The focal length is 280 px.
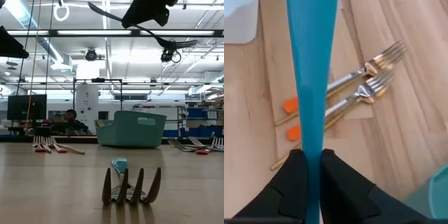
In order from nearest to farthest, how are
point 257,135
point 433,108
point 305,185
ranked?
1. point 305,185
2. point 257,135
3. point 433,108

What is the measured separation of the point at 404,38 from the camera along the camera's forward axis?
1.555 feet

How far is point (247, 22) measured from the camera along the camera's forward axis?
0.37m

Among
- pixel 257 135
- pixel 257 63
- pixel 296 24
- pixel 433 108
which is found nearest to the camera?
pixel 296 24

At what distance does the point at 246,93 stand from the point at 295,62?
28.4 centimetres

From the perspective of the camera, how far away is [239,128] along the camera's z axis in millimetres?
340

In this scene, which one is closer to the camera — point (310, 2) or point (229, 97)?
point (310, 2)

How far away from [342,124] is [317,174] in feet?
0.90

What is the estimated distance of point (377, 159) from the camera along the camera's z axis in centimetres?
36.3

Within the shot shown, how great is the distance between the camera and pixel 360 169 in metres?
0.35

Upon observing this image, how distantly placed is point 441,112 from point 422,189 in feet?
0.51

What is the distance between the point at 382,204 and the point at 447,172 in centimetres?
33.0

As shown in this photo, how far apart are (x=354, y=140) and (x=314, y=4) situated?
279mm

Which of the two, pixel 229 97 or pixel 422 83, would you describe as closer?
pixel 229 97

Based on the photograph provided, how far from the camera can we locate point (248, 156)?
32.6 cm

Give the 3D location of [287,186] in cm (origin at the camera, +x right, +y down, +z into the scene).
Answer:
(-1.3, 2.0, 7.3)

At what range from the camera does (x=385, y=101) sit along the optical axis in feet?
1.34

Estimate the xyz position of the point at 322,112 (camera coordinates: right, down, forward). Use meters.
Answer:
(-0.006, 0.000, 0.105)

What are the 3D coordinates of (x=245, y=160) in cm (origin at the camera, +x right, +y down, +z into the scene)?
(-11.0, 5.8, 32.3)

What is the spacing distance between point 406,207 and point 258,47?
0.38 m

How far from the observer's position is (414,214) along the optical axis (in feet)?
0.22

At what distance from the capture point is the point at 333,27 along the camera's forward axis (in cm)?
10.4

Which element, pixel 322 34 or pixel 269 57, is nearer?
pixel 322 34
